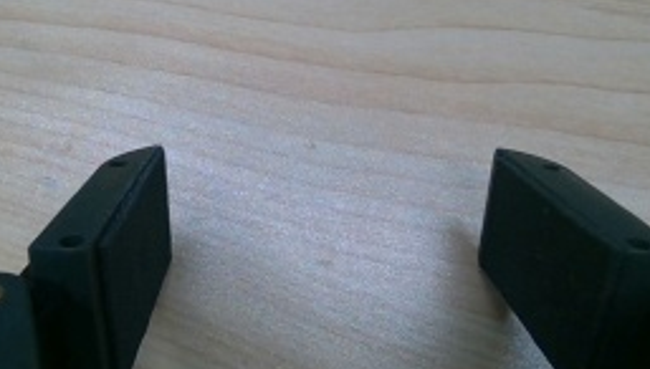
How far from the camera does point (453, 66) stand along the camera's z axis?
5.08 inches

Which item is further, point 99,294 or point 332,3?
point 332,3

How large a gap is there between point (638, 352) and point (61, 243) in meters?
0.07

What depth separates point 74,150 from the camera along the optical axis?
0.11 m

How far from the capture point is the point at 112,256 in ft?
0.21

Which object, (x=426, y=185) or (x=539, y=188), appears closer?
(x=539, y=188)

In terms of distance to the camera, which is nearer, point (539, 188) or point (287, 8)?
point (539, 188)

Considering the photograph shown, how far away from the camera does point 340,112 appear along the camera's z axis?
0.12 metres

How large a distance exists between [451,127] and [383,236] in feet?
0.10

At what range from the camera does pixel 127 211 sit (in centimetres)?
7.0

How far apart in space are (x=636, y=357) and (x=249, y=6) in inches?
4.26

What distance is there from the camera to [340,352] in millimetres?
97

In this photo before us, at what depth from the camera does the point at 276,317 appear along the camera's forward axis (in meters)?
0.10

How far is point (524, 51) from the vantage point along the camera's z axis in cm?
13.3

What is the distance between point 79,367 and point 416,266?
63 mm

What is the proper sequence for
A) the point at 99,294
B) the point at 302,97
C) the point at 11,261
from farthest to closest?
the point at 302,97
the point at 11,261
the point at 99,294

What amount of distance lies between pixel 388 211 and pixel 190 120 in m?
0.05

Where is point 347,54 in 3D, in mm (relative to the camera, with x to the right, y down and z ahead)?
(5, -31, 129)

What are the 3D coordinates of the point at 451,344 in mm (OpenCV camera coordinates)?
(22, 28, 100)

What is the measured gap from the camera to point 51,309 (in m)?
0.06

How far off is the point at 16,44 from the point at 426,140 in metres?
0.10

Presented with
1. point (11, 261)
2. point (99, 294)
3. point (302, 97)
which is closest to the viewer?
point (99, 294)

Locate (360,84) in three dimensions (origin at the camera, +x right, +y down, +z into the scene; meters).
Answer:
(0.008, -0.023, 0.125)
